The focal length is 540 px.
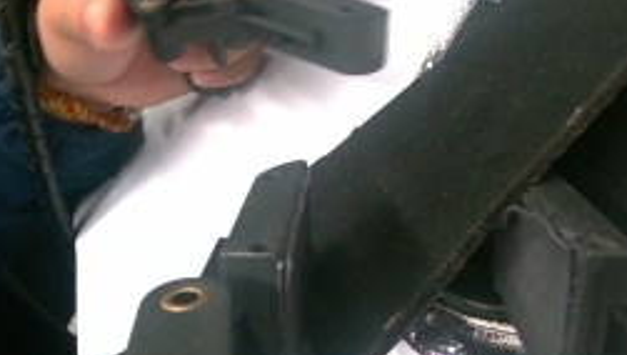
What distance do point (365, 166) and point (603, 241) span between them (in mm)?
52

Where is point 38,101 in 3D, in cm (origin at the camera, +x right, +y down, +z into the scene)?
(-12.7, -3.5, 26.2)

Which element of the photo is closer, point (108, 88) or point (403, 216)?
point (403, 216)

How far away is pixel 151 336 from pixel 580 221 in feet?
0.18

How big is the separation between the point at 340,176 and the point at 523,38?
46mm

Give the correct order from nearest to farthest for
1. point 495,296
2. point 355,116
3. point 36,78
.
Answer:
1. point 495,296
2. point 355,116
3. point 36,78

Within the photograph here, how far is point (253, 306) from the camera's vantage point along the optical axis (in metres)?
0.07

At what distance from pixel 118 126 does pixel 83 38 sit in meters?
0.09

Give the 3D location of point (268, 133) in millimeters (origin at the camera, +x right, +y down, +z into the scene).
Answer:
(-19, -19, 236)

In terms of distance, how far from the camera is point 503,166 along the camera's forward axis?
0.08 m

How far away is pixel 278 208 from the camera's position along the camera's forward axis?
0.273 feet

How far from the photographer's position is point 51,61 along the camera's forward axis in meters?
0.24

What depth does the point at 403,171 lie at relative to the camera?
99 millimetres

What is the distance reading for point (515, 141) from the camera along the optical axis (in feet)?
0.28

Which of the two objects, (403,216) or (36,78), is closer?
(403,216)

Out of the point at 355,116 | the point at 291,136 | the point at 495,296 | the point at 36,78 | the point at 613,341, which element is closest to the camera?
the point at 613,341

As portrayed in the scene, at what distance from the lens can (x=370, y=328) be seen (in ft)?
0.26

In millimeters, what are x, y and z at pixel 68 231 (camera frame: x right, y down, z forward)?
(-136, 30, 315)

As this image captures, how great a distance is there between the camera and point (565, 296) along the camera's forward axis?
0.217ft

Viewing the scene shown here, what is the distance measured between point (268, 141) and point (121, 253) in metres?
0.10

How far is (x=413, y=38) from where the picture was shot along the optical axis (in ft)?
0.66

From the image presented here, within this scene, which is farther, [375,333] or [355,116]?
[355,116]
